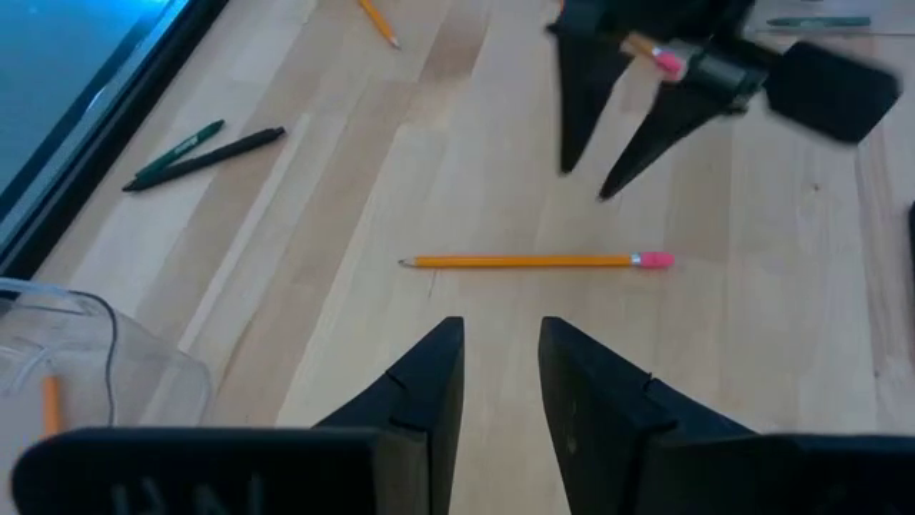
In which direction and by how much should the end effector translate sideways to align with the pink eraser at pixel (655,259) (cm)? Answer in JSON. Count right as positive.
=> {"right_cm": 13.2}
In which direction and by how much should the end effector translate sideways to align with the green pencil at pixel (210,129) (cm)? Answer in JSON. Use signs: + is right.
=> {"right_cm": -24.2}
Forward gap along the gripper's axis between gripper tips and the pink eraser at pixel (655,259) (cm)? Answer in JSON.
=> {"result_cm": 22.5}
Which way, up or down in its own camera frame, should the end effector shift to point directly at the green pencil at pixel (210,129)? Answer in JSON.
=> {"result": "up"}
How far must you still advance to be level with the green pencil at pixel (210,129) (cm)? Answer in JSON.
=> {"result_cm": 34.1}
